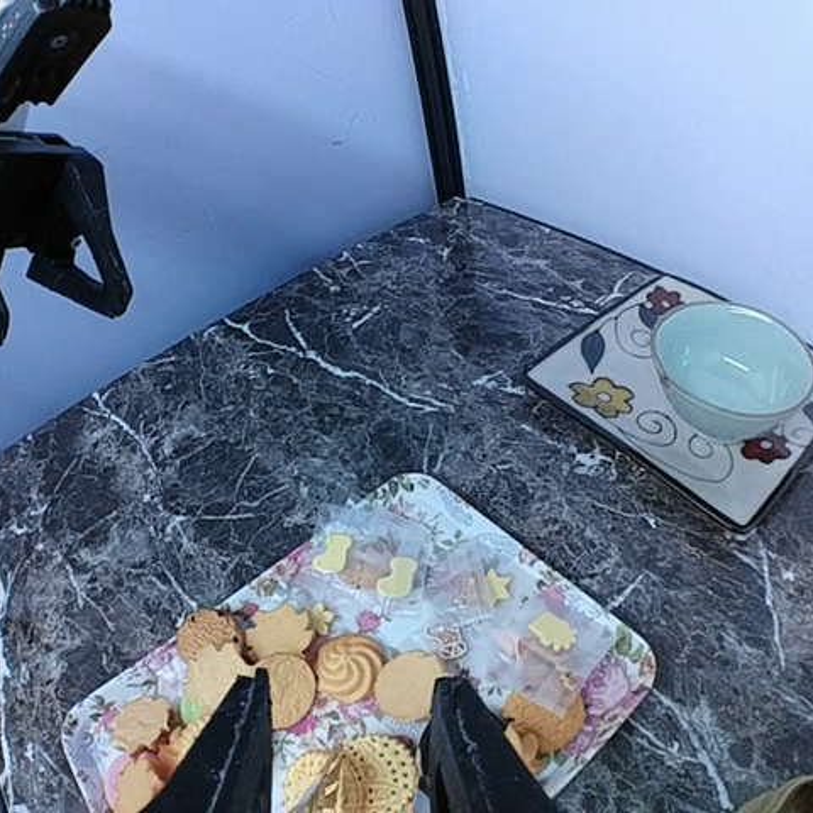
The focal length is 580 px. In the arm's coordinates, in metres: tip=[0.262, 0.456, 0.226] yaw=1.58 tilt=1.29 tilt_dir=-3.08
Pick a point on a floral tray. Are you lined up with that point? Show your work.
Floral tray: pixel (624, 676)
Where the gripper would land if lowered vertically: below the picture
Gap right in the picture ≈ 0.109 m
Gap up in the picture ≈ 0.064 m
Picture right, in the arm's axes = (cos(yaw), sin(yaw)) = (cos(1.58), sin(1.58)) = (-0.009, 1.000)
Picture up, in the arm's axes = (-sin(yaw), cos(yaw)) = (-1.000, -0.009)
Move = gap right × picture right + gap up × picture up = 0.109 × (-0.009, 1.000) + 0.064 × (-1.000, -0.009) = (-0.065, 0.108) m
New position = tip + move = (0.262, 0.456) + (-0.065, 0.108) = (0.197, 0.564) m
Length of the move = √((-0.065)² + 0.108²) = 0.126 m
Lined up (within 0.02 m)? 0.126 ≥ 0.02, so no
